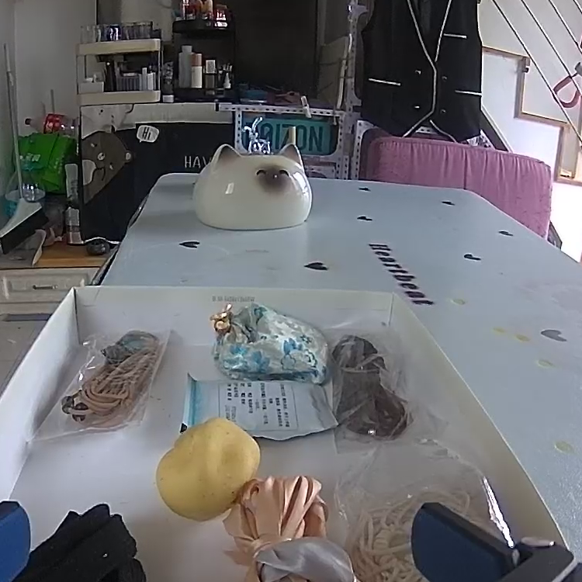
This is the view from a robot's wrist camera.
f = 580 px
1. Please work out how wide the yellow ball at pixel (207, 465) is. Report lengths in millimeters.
54 millimeters
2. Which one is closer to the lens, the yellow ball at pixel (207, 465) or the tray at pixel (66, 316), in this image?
the yellow ball
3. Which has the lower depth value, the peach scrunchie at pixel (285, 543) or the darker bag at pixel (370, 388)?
the peach scrunchie
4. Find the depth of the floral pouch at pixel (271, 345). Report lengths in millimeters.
407 millimeters
